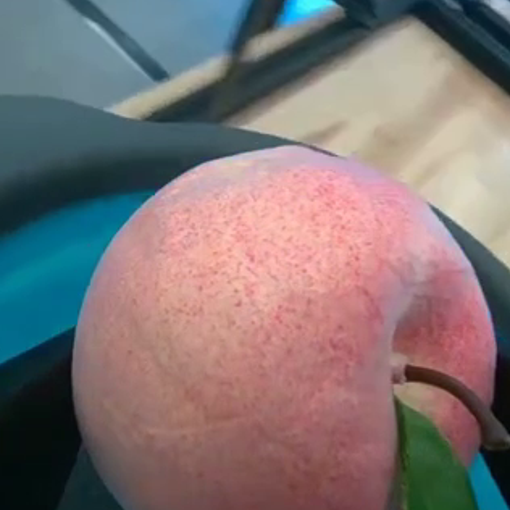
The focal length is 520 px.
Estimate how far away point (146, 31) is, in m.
1.577
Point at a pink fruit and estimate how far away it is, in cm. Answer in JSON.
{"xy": [284, 271], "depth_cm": 7.3}
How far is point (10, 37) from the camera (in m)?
1.372
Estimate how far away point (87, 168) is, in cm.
12.6
